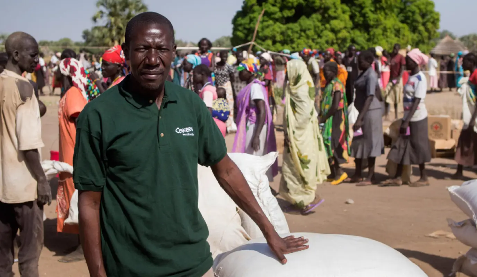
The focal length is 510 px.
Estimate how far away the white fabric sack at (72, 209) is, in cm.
424.6
